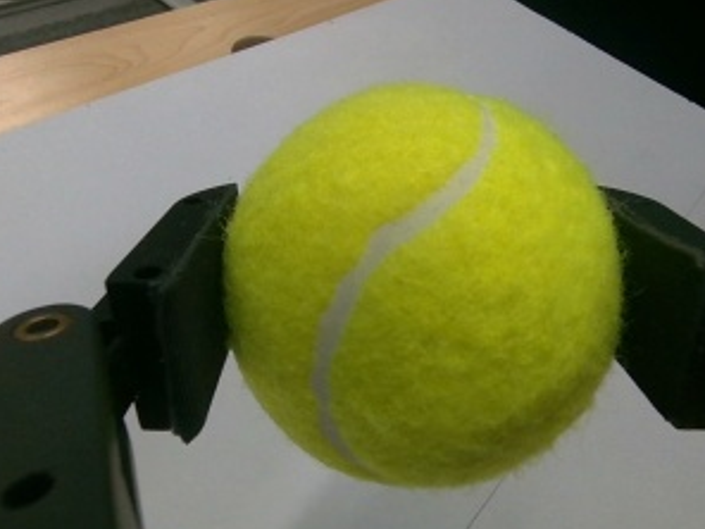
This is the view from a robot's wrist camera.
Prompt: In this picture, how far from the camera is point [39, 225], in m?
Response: I'd estimate 0.253 meters.

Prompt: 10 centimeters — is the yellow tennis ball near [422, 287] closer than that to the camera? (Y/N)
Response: Y

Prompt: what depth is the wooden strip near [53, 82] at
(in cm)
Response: Approximately 35.5 centimeters.

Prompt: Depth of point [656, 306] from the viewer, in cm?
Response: That's 8.7 centimeters.

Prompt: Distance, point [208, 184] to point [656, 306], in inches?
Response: Best guess: 9.6 inches.

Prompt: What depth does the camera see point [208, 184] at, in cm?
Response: Point [208, 184] sits about 28.6 centimeters away.

